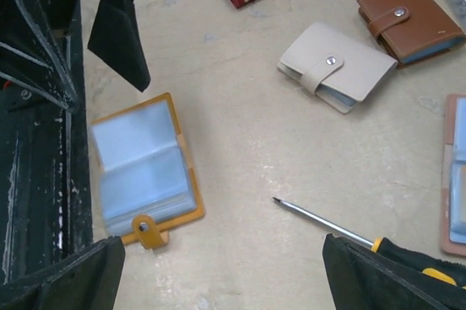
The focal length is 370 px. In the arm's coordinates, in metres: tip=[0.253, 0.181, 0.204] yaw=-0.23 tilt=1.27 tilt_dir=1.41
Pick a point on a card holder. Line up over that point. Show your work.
Card holder: at (337, 67)
Spot straight below the gripper: (277, 292)
Gap right in the image ~ 0.077 m
Gap up in the image ~ 0.217 m
Image right, in the arm's axes = (cos(yaw), sin(yaw)) = (cos(-0.23), sin(-0.23)) = (0.974, -0.228)
Image up, in the arm's axes = (-sin(yaw), cos(yaw)) = (0.228, 0.974)
Move = gap right * image right + gap up * image up = 0.077 * (0.974, -0.228) + 0.217 * (0.228, 0.974) = (0.124, 0.194) m
New position = tip + move = (0.253, 0.181) + (0.124, 0.194) = (0.377, 0.375) m
Distance to move = sqrt(0.124**2 + 0.194**2) = 0.230 m
Lined up before the move (within 0.02 m)? 0.230 >= 0.02, so no
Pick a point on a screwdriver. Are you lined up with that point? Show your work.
Screwdriver: at (452, 272)
Spot straight below the gripper: (277, 292)
Gap right in the image ~ 0.134 m
Gap up in the image ~ 0.007 m
Image right, in the arm's axes = (cos(yaw), sin(yaw)) = (cos(-0.23), sin(-0.23)) = (0.974, -0.228)
Image up, in the arm's axes = (-sin(yaw), cos(yaw)) = (0.228, 0.974)
Move = gap right * image right + gap up * image up = 0.134 * (0.974, -0.228) + 0.007 * (0.228, 0.974) = (0.132, -0.024) m
New position = tip + move = (0.253, 0.181) + (0.132, -0.024) = (0.385, 0.157) m
Distance to move = sqrt(0.132**2 + (-0.024)**2) = 0.134 m
Lined up (within 0.02 m)? 0.134 >= 0.02, so no
